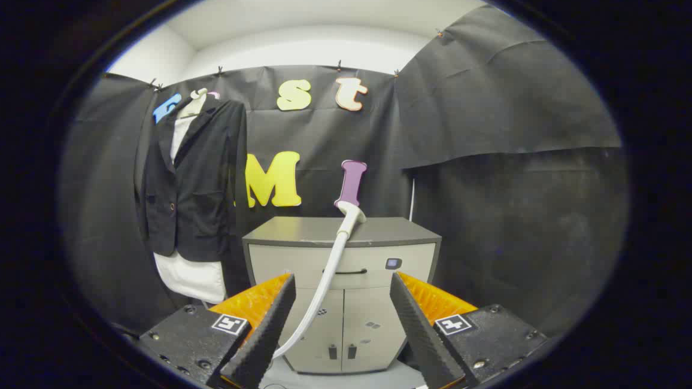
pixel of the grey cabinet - (341, 294)
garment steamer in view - Yes.
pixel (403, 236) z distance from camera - 46.6cm.
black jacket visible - Yes.
